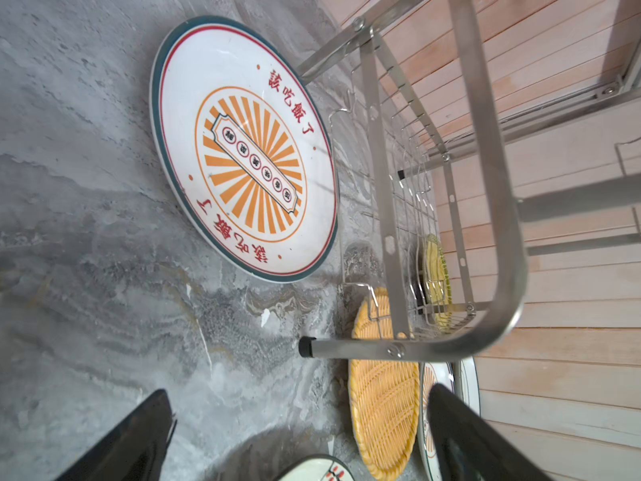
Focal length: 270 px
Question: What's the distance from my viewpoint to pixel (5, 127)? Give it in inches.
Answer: 3.9 inches

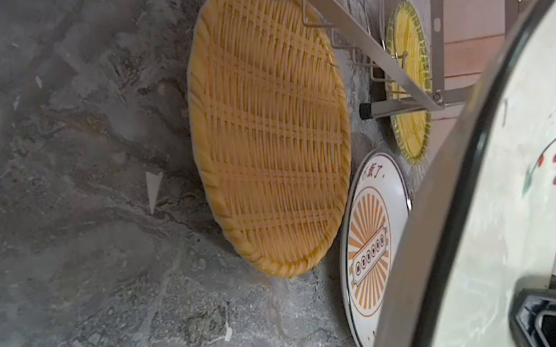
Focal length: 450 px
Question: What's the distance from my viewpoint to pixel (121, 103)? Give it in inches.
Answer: 8.8 inches

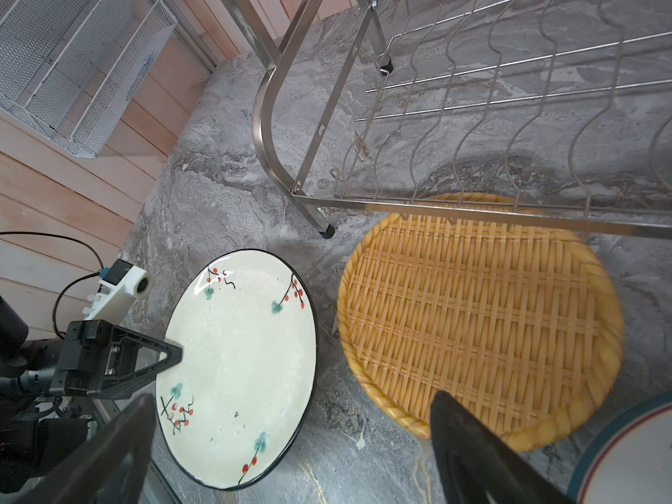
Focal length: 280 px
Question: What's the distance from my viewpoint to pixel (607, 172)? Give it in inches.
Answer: 9.5 inches

